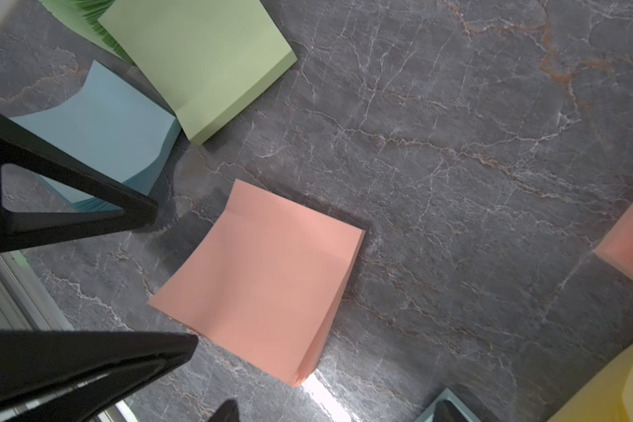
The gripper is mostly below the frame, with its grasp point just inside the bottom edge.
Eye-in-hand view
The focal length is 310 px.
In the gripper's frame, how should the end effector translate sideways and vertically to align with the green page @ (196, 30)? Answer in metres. 0.080 left, 0.110 up
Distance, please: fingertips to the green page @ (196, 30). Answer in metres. 0.198
